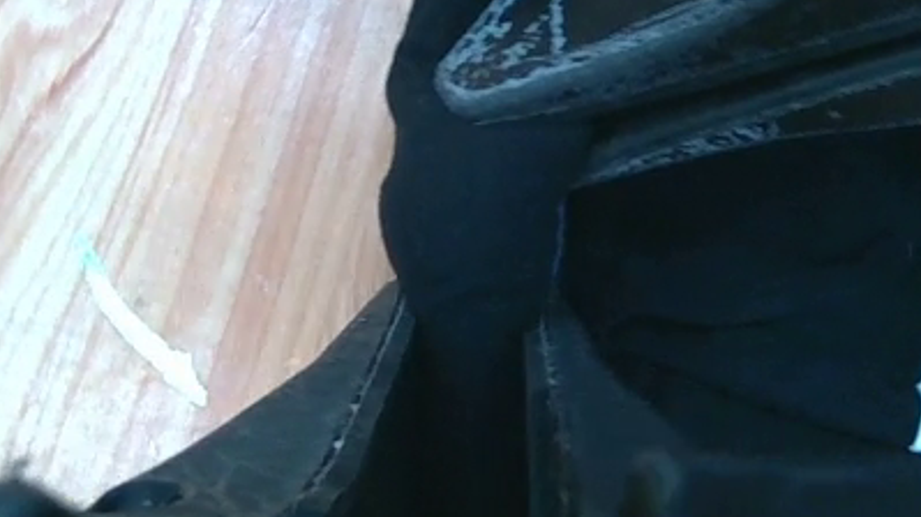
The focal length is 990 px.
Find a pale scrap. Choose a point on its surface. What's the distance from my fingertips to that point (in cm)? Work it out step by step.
Where the fingertips would meet: at (476, 315), depth: about 14.9 cm
Pale scrap: at (141, 328), depth: about 16.3 cm
Forward = object depth - fingertip depth = 16.3 - 14.9 = 1.4 cm
Right of the fingertips: about -5.6 cm
Down from the fingertips: about 0.4 cm
Total distance = sqrt(forward^2 + right^2 + down^2) = sqrt(1.4^2 + (-5.6)^2 + 0.4^2) = 5.8 cm
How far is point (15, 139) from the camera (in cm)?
16.2
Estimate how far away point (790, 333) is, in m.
0.163
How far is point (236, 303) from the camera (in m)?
0.166
